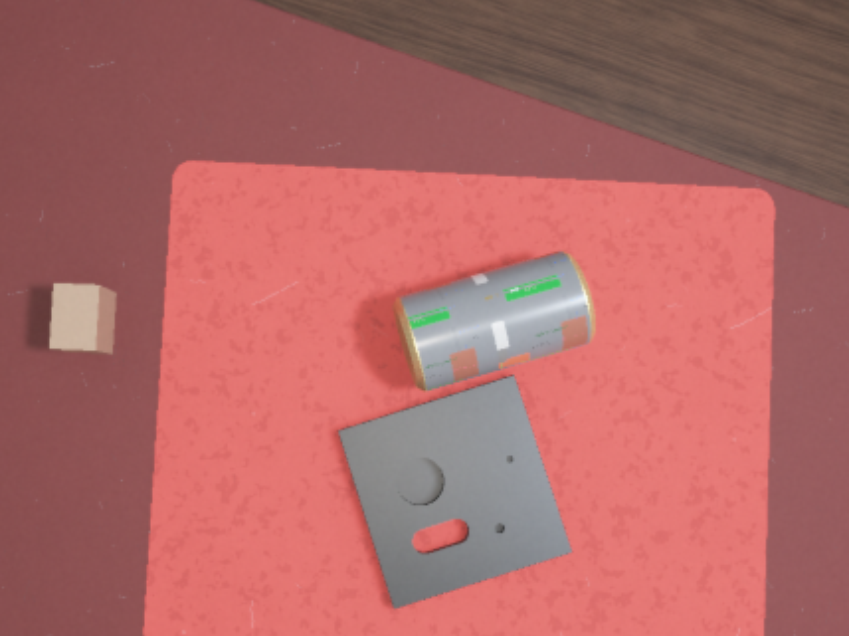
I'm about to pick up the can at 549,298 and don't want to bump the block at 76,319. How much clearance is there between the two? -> 20 centimetres
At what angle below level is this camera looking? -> 84°
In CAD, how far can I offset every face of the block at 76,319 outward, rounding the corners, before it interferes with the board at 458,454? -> 17 centimetres
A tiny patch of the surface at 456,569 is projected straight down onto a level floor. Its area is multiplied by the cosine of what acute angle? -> 0°
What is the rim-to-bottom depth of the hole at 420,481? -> 1 centimetre
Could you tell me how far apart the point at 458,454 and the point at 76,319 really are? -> 27 centimetres
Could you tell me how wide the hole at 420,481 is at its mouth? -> 3 centimetres
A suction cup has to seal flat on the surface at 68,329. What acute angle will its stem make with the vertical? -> 0°
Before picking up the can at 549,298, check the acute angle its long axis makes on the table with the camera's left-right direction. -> 16°
